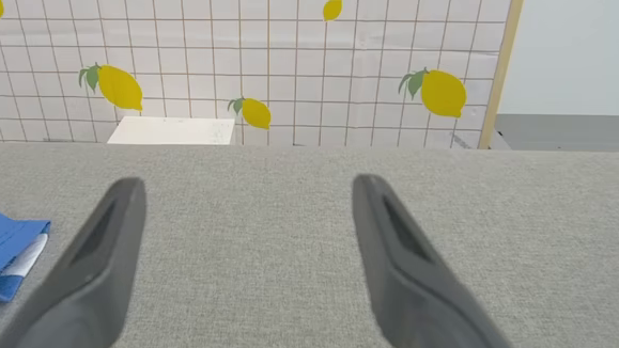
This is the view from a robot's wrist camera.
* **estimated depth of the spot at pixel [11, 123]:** 96.5 cm
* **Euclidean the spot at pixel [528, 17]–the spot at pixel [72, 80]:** 88.1 cm
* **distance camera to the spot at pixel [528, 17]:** 106.2 cm
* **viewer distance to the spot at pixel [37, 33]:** 86.8 cm
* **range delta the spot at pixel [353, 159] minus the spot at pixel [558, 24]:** -61.7 cm
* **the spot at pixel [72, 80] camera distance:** 92.0 cm
